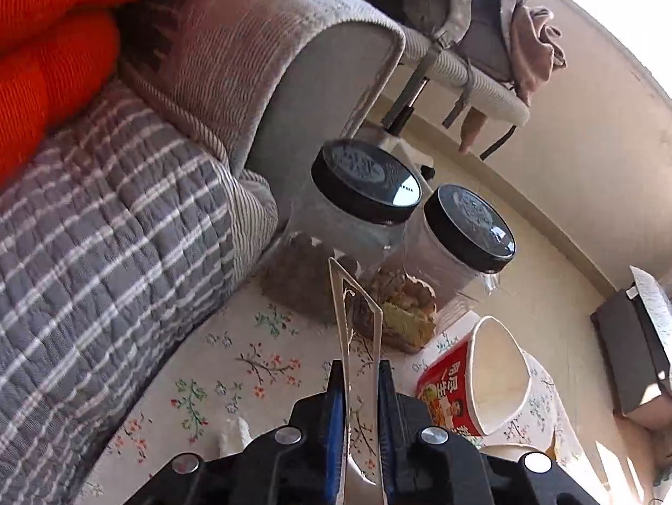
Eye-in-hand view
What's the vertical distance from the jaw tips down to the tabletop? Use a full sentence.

The tool tip's height over the tabletop is 16.0 cm.

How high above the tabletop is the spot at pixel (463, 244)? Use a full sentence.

Relative to the tabletop, the height of the spot at pixel (463, 244) is 15.0 cm.

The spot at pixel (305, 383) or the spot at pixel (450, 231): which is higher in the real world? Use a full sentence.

The one that's higher is the spot at pixel (450, 231).

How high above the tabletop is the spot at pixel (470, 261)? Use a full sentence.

Relative to the tabletop, the height of the spot at pixel (470, 261) is 14.2 cm.

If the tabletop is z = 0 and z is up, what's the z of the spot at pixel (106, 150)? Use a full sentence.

The spot at pixel (106, 150) is 13.6 cm above the tabletop.

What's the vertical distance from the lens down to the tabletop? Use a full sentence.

The lens's height over the tabletop is 27.1 cm.

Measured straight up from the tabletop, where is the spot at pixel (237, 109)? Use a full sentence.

Measured up from the tabletop, the spot at pixel (237, 109) is at 16.8 cm.

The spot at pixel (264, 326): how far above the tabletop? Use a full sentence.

Measured up from the tabletop, the spot at pixel (264, 326) is at 0.0 cm.

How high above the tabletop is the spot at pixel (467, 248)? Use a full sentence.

Relative to the tabletop, the height of the spot at pixel (467, 248) is 15.0 cm.

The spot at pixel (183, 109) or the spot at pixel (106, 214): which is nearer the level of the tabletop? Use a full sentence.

Of the spot at pixel (183, 109) and the spot at pixel (106, 214), the spot at pixel (106, 214) is lower.

